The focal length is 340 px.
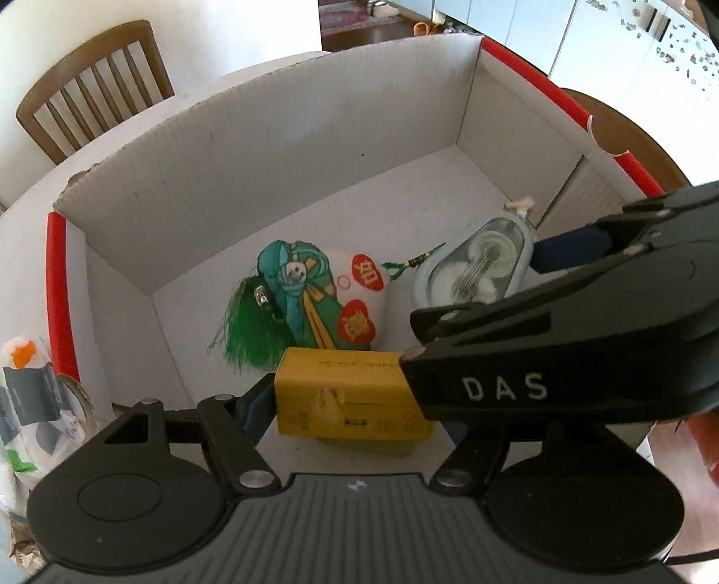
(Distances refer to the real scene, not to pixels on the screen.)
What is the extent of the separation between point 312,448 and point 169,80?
102.9 cm

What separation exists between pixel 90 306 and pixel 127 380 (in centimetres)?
3.9

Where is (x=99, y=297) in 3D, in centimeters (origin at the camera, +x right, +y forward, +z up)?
(-13.3, 13.8, 0.2)

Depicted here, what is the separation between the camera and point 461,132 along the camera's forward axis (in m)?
0.24

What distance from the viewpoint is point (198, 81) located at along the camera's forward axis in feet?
2.78

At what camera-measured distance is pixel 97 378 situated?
0.10 metres

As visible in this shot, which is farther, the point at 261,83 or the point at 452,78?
the point at 452,78

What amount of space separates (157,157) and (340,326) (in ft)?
0.43

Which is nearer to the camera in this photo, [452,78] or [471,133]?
[452,78]

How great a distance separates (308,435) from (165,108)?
1.280 feet

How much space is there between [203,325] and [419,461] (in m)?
0.16

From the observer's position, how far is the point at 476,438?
7.5 cm

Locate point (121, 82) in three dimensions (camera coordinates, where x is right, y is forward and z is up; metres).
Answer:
(-0.671, 0.632, 0.625)

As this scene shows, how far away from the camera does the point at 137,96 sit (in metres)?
0.70

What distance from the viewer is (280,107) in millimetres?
159

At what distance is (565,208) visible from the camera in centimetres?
18.7

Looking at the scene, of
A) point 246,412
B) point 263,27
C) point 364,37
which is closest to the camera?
point 246,412

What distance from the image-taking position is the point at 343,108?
18.1 centimetres

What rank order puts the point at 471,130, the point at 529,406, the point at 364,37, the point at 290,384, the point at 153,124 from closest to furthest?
the point at 529,406, the point at 290,384, the point at 471,130, the point at 153,124, the point at 364,37

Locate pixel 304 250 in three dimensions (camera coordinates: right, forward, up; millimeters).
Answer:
(-26, 169, 25)

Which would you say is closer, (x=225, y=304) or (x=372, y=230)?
(x=225, y=304)

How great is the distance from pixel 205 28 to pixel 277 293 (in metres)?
1.06

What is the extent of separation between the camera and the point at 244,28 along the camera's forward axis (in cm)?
75.9
